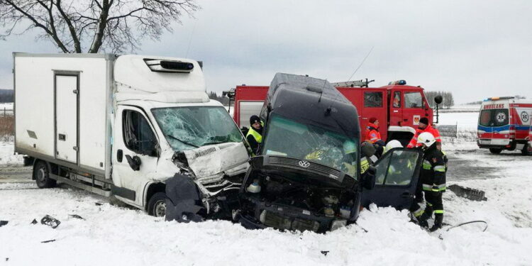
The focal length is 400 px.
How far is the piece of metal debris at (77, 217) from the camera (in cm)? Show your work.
Opposite edges: (69, 215), (84, 218)
Physical size: about 24.3 cm
Size in pixels = sqrt((84 - 69)^2 + (218 - 215)^2) = 15 px
Depth = focal length * physical size / size in pixels = 400 * 24.3 / 15 = 648.0 cm
